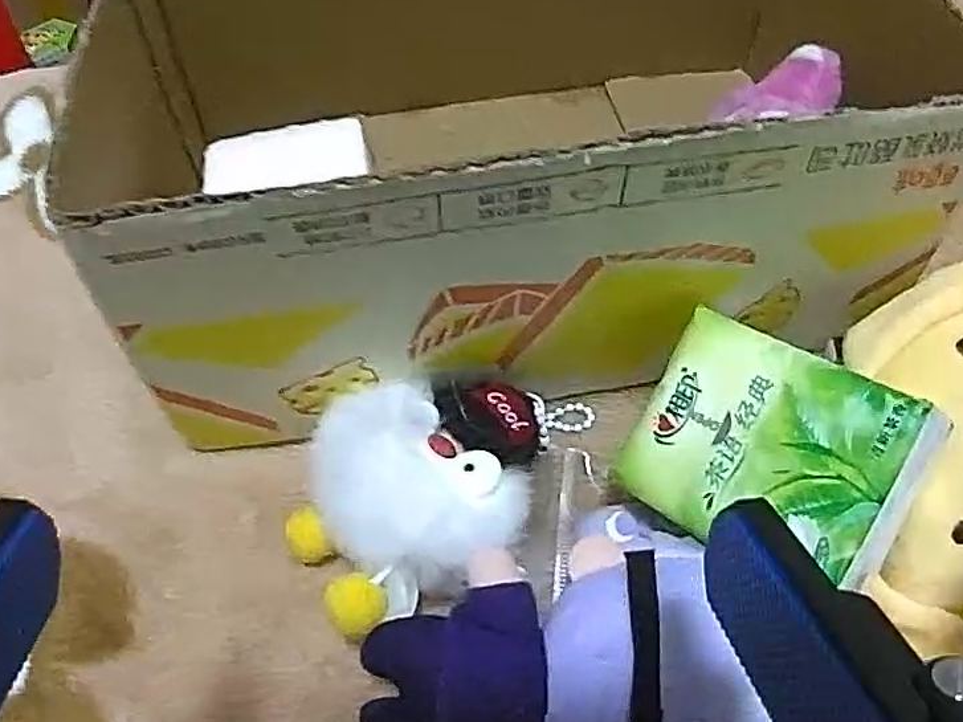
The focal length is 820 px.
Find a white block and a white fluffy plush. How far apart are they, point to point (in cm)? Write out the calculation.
White block: pixel (284, 153), depth ~ 24.1 cm
White fluffy plush: pixel (416, 494), depth ~ 19.4 cm
Offset in the image plane ~ 9.7 cm
Depth offset = 24.1 - 19.4 = 4.7 cm
Distance = sqrt(offset in the image plane**2 + depth offset**2) = sqrt(9.7**2 + 4.7**2) = 10.8 cm
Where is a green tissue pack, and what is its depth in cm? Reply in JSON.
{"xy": [780, 448], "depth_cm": 16.7}
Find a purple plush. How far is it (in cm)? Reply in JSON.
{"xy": [608, 686], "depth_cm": 15.0}
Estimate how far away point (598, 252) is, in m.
0.188
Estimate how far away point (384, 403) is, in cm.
21.2
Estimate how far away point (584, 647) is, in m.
0.158
